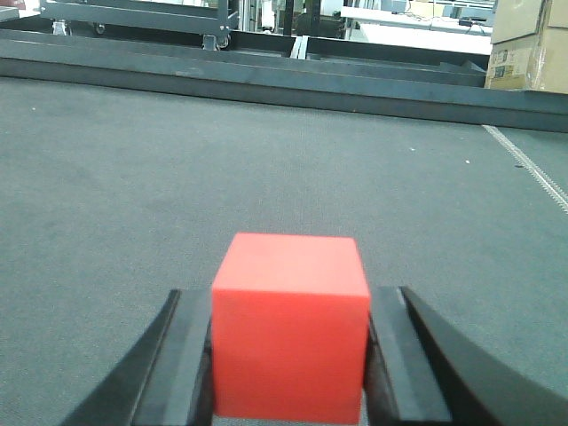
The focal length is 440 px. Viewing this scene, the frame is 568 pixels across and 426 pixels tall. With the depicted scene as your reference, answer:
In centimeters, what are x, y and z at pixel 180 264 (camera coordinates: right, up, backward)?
(-10.7, -7.2, -45.8)

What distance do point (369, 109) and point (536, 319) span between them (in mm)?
582

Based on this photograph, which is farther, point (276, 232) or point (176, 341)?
point (276, 232)

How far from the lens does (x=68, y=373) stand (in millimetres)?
336

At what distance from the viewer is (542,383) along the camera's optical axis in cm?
36.2

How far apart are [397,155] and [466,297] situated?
1.152 feet

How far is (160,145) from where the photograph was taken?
2.347 ft

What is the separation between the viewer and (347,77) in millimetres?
894

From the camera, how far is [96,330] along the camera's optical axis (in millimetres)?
374

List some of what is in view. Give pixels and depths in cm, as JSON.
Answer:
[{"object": "red block", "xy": [290, 306], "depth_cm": 9.0}]

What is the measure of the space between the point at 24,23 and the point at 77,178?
1347 millimetres

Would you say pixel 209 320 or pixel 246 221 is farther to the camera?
pixel 246 221

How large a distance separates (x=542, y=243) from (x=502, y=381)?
0.56 meters

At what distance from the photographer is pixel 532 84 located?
2.834 feet

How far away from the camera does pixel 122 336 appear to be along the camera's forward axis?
37.0cm

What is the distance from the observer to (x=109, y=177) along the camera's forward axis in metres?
0.61

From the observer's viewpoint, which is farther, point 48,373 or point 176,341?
point 48,373

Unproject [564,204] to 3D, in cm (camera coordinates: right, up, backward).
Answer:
(40.9, -1.2, -64.4)
